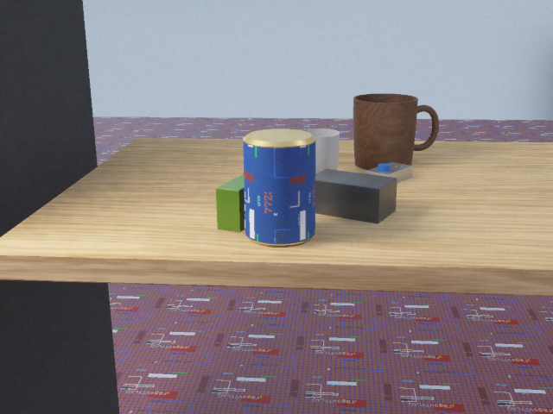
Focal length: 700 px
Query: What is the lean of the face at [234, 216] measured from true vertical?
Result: about 0 degrees
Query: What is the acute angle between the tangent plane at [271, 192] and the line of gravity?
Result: about 0 degrees
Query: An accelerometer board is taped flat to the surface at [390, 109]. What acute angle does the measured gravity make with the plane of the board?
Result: about 0 degrees
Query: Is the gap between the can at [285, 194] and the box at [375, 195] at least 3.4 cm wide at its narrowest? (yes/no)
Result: yes
